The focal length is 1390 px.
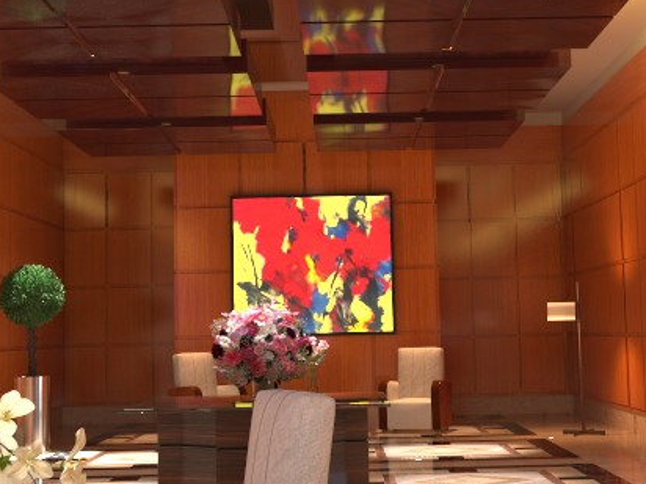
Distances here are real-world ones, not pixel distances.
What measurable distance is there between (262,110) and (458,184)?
5.74 m

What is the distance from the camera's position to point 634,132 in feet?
47.4

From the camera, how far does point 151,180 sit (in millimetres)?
19382

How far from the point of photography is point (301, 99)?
678 inches

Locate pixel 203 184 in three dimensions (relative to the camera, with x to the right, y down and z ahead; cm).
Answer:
(-147, -72, 1714)

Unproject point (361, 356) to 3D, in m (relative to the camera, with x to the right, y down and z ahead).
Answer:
(0.47, 1.39, 16.98)

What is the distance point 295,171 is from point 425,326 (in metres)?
2.49

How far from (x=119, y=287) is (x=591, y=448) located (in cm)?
811

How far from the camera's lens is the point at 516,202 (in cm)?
1927

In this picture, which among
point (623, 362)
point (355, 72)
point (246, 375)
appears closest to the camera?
point (246, 375)

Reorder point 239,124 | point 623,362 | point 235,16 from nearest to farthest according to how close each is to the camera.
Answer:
point 235,16, point 239,124, point 623,362

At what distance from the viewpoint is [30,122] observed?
1739cm

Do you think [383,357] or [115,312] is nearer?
[383,357]

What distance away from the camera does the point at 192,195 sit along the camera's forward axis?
56.2 ft

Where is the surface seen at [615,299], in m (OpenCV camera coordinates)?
(3.32, 0.65, 15.72)

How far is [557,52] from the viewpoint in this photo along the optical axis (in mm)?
11256

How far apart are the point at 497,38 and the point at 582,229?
800cm

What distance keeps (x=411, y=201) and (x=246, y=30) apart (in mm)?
4187

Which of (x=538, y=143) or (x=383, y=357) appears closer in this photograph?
(x=383, y=357)

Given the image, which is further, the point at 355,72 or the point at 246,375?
the point at 355,72

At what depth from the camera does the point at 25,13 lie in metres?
9.04

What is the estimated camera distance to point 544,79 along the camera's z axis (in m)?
11.8

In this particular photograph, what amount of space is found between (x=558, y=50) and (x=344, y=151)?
5.31m
